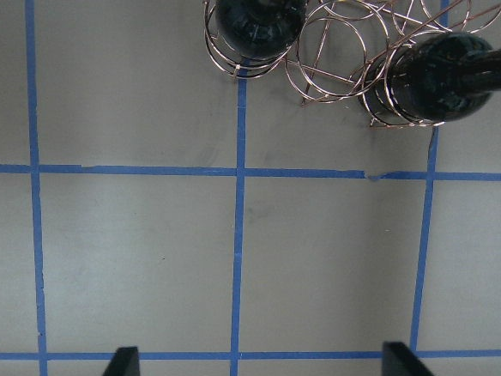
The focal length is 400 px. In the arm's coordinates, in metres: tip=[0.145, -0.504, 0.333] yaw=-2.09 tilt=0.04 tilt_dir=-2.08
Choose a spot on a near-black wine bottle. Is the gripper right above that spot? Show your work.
Near-black wine bottle: at (259, 29)
Where the gripper would land: (228, 228)
Gap right in the picture ≈ 0.019 m
Gap up in the picture ≈ 0.176 m
Picture right, in the arm's axes = (cos(yaw), sin(yaw)) = (cos(-2.09), sin(-2.09)) = (-0.496, -0.868)
Picture up, in the arm's axes = (-sin(yaw), cos(yaw)) = (0.868, -0.496)
Move = gap right · picture right + gap up · picture up = 0.019 · (-0.496, -0.868) + 0.176 · (0.868, -0.496) = (0.143, -0.104) m
Goal = tip + move = (0.145, -0.504) + (0.143, -0.104) = (0.288, -0.608) m
Length of the move = √(0.143² + (-0.104)²) = 0.177 m
Lined up (within 0.02 m)? 0.177 ≥ 0.02, so no
